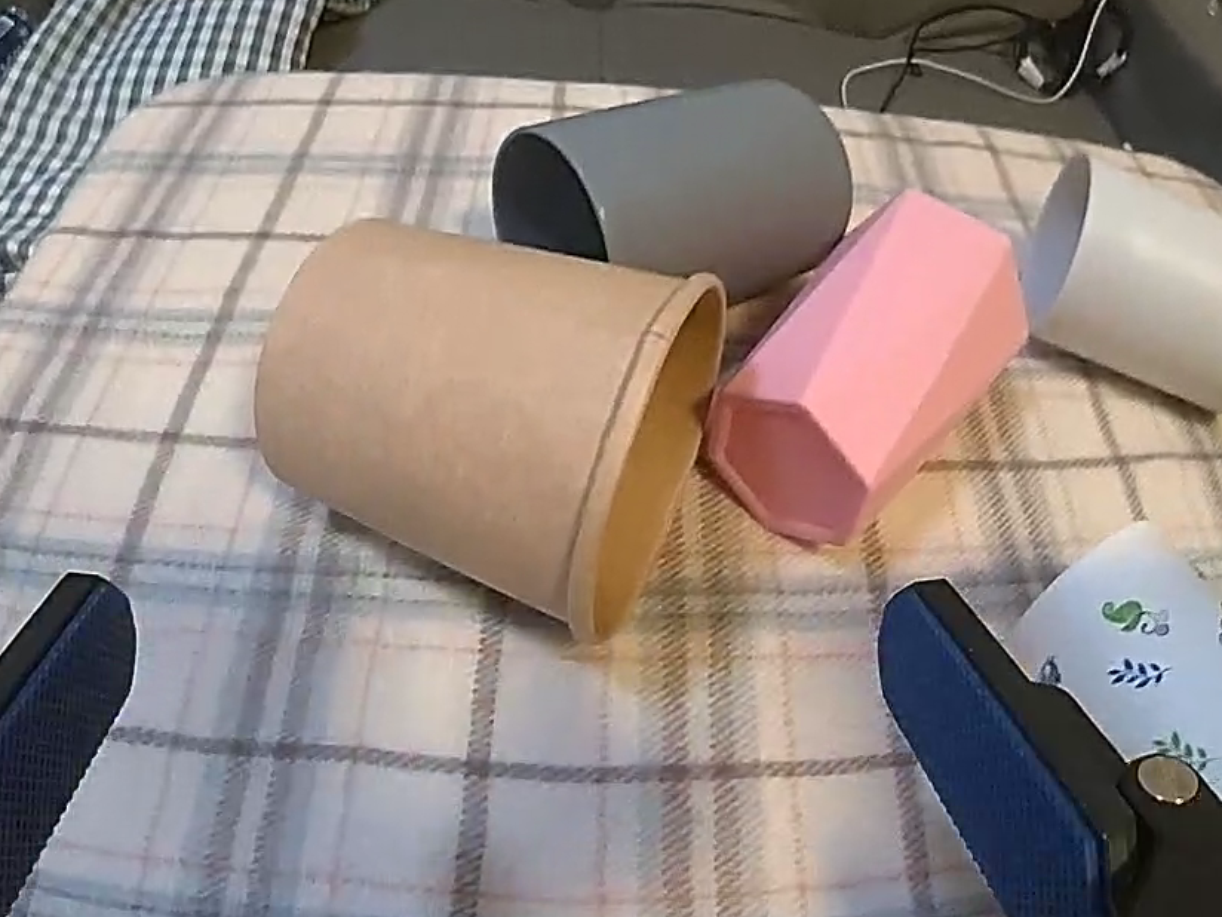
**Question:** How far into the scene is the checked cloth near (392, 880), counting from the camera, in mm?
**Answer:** I'd estimate 170 mm.

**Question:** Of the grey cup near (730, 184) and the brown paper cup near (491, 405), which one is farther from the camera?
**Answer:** The grey cup.

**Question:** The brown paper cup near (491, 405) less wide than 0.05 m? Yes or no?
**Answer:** no

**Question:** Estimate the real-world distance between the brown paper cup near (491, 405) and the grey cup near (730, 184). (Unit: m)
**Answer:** That's roughly 0.119 m.

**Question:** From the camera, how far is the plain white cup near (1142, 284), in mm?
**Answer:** Close to 249 mm.

